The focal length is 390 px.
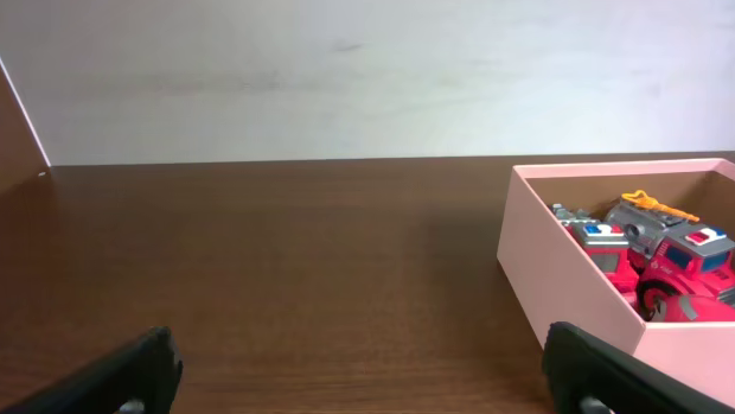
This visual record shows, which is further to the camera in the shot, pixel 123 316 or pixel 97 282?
pixel 97 282

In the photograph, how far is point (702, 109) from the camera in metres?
0.581

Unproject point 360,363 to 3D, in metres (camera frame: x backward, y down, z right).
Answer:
(-0.294, 0.120, -0.005)

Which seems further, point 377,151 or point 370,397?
point 377,151

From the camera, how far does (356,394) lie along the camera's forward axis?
27.1cm

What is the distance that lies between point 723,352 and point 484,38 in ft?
1.526

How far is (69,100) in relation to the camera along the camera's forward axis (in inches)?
23.57

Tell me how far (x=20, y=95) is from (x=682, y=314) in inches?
34.18

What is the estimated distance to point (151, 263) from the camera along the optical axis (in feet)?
1.342

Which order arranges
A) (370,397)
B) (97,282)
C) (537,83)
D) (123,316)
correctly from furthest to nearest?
(537,83)
(97,282)
(123,316)
(370,397)

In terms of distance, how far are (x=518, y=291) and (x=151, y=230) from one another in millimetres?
422

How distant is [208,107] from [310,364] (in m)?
0.460

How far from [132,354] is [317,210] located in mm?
418

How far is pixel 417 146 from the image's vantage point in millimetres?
624

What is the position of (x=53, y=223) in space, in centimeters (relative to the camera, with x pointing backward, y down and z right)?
(-49.0, 2.1, -40.5)

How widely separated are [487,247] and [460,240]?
0.030 metres

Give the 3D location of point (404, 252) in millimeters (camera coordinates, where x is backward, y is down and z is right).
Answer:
(-413, 48, 40)

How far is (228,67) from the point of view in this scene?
0.570 metres

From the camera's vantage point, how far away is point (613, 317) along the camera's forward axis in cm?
21.0

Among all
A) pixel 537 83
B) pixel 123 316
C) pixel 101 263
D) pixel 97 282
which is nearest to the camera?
pixel 123 316

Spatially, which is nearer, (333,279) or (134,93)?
(333,279)

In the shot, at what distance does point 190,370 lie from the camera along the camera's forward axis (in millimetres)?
292

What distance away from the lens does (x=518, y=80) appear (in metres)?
0.568
